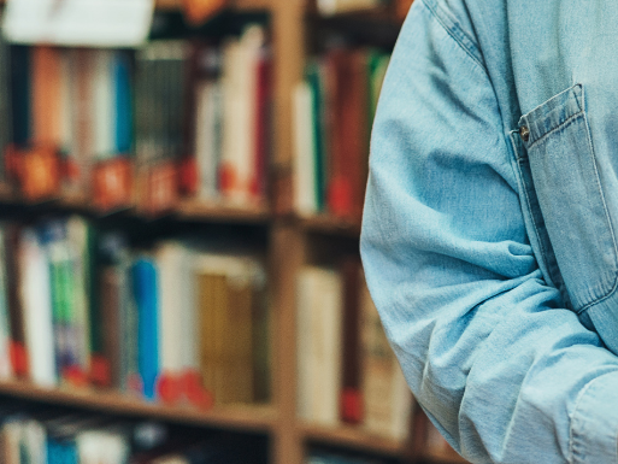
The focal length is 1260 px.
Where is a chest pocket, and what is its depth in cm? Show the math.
Location: (571, 195)
Edges: (549, 99), (595, 301)
Span in pixels = sqrt((595 - 549)^2 + (301 - 99)^2) = 207 px
Physical span ≈ 15.1 cm
Depth = focal length * physical span / span in pixels = 1260 * 15.1 / 207 = 91.9 cm
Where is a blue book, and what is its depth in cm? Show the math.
Location: (147, 326)
Edges: (145, 258), (149, 399)
Span in pixels = sqrt((149 - 145)^2 + (399 - 258)^2) = 141 px
Physical span ≈ 18.9 cm
Depth = focal length * physical span / span in pixels = 1260 * 18.9 / 141 = 168.9 cm
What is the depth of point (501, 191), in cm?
94.0
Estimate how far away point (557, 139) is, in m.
0.917
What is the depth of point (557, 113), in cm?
91.6
